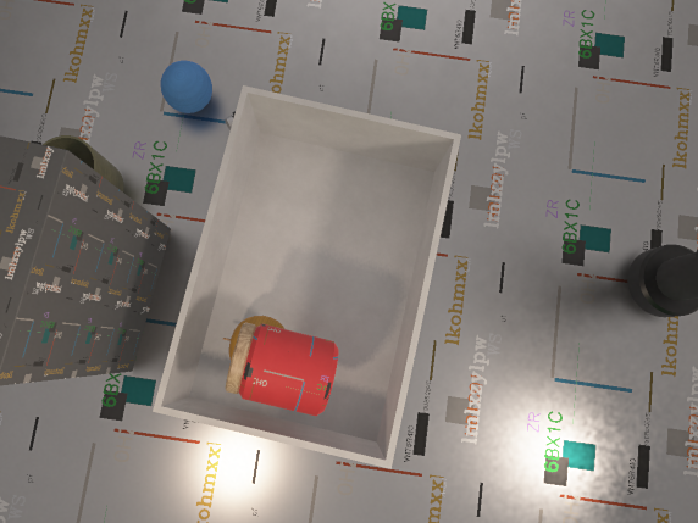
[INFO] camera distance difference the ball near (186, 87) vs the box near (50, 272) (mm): 241
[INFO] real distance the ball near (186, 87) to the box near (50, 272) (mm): 337
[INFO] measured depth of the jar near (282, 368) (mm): 546
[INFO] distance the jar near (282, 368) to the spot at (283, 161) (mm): 314
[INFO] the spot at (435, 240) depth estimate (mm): 611
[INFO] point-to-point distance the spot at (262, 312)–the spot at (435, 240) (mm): 247
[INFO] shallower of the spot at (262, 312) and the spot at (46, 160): spot at (46, 160)
